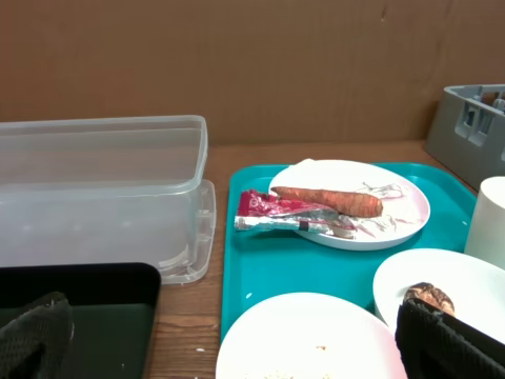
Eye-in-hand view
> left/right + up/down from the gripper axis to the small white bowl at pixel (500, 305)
20.3 centimetres right and 12.1 centimetres down
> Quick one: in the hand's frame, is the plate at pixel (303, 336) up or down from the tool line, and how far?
12.3 centimetres down
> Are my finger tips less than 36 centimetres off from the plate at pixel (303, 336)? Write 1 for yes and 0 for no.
1
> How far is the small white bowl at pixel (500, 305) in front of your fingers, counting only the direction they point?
12.3 centimetres
